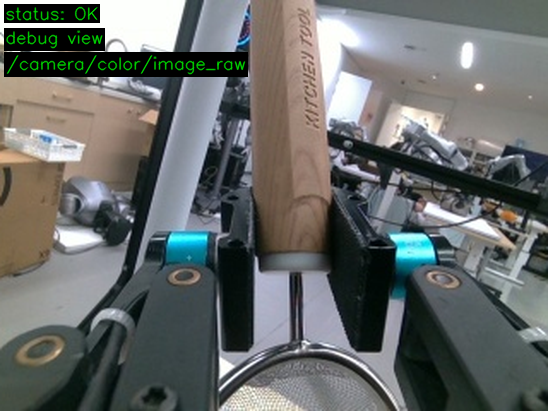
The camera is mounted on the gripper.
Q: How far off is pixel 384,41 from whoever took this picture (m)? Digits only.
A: 5.18
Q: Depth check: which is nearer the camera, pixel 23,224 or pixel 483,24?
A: pixel 23,224
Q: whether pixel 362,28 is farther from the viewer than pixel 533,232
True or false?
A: True.
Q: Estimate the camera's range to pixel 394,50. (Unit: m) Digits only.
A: 5.16
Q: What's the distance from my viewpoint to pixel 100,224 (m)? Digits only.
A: 2.18
